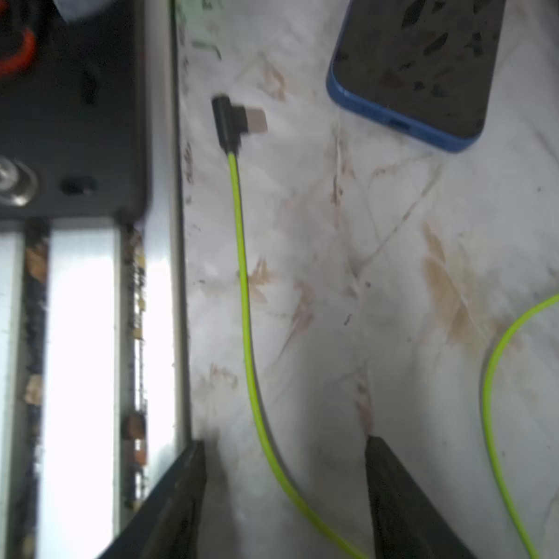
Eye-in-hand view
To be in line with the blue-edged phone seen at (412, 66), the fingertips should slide 5.3 cm to the right.
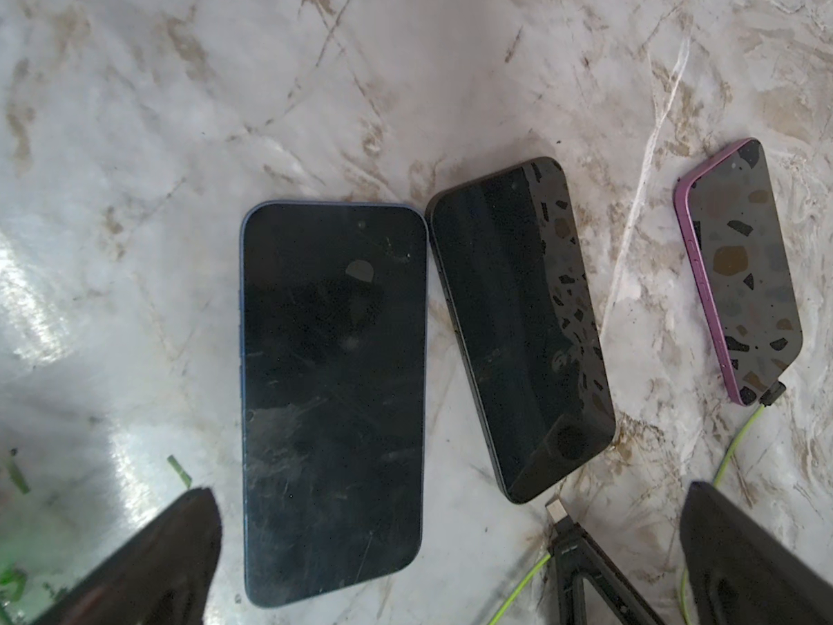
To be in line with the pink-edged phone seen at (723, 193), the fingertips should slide 15.4 cm to the right.
